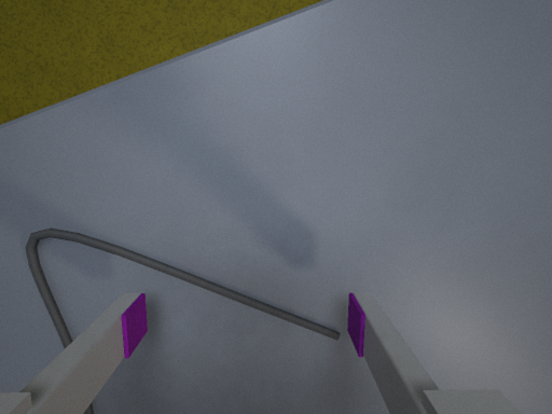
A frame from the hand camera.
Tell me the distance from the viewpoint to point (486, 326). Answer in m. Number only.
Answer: 0.171
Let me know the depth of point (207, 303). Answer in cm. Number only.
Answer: 16.0
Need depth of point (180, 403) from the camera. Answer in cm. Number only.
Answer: 17.2
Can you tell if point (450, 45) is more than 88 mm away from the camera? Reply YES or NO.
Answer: YES.
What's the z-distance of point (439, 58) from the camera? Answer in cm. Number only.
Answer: 13.9
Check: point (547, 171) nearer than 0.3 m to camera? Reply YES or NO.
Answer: YES.
